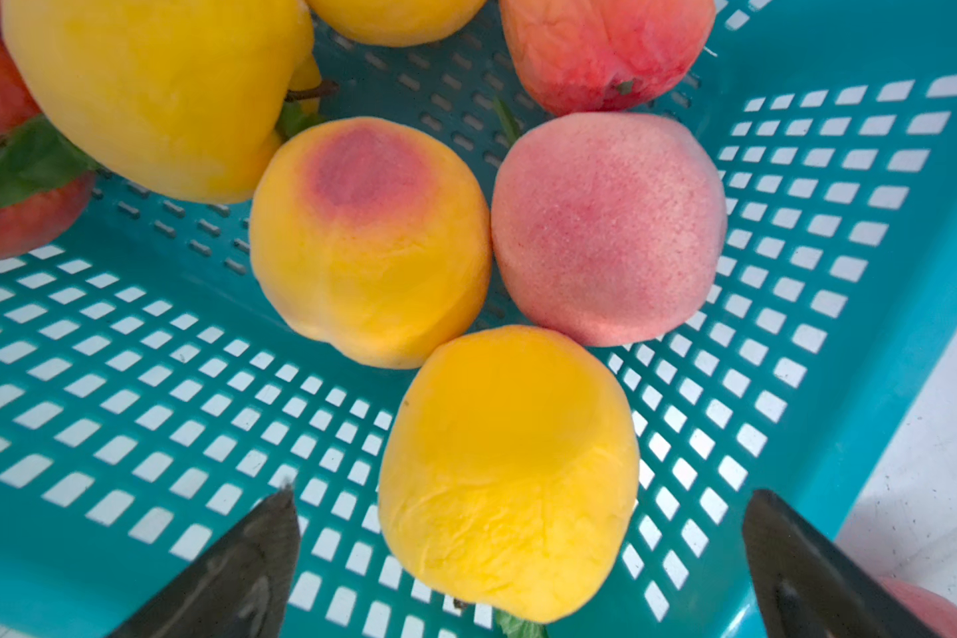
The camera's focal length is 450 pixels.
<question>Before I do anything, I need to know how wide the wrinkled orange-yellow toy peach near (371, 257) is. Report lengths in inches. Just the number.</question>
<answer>2.9</answer>
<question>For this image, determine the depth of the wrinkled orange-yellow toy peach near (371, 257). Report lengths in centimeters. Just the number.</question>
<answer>12.2</answer>
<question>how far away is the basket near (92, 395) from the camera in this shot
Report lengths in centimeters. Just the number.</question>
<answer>13.4</answer>
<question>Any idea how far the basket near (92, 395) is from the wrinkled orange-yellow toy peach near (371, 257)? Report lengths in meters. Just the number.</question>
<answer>0.097</answer>
